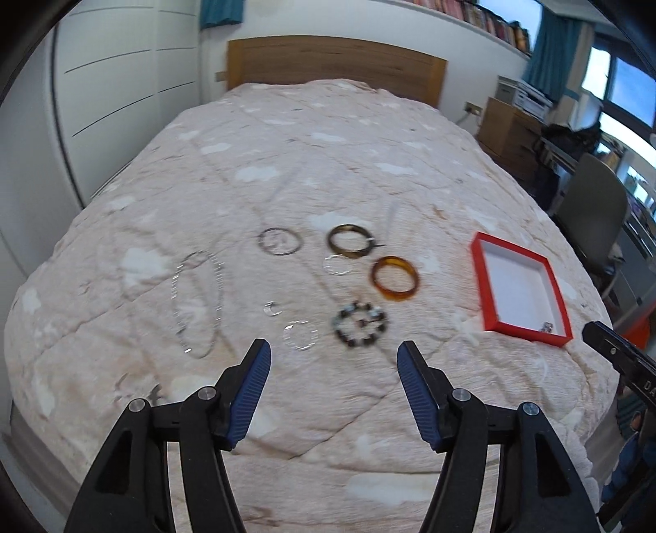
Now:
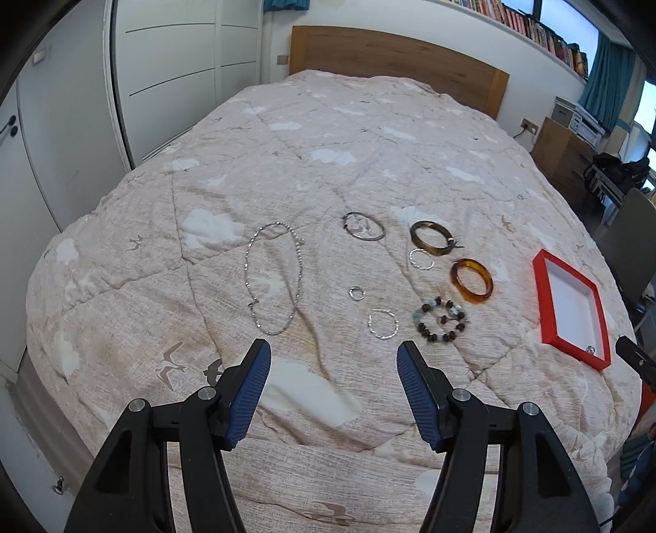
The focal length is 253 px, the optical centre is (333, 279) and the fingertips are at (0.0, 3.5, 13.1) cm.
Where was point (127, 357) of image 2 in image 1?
[88, 391]
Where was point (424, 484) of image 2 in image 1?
[355, 487]
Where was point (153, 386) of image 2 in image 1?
[109, 414]
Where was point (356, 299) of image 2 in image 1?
[272, 315]
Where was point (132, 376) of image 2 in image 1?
[94, 408]
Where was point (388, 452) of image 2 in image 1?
[315, 458]
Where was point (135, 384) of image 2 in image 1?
[96, 414]
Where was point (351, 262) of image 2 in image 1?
[266, 279]
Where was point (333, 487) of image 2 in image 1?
[259, 492]
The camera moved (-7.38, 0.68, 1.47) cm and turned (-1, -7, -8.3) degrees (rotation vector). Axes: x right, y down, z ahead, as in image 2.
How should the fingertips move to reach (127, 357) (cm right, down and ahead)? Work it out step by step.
Match in image 1: (88, 391)
Lens distortion: too large to triangulate
Depth by eye ≈ 20.8 cm
Right of the camera ≈ -23.6 cm
Down from the camera ≈ 8.9 cm
From the fingertips = (right, down, depth) − fingertips = (-23.6, 8.9, 20.8) − (0.0, 3.5, 13.1) = (-23.6, 5.4, 7.7) cm
Between the fingers? no
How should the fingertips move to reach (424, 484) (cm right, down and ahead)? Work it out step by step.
Match in image 1: (355, 487)
Lens distortion: too large to triangulate
Depth by eye ≈ 17.7 cm
Right of the camera ≈ 9.1 cm
Down from the camera ≈ 20.3 cm
From the fingertips = (right, down, depth) − fingertips = (9.1, 20.3, 17.7) − (0.0, 3.5, 13.1) = (9.1, 16.8, 4.6) cm
Between the fingers? no
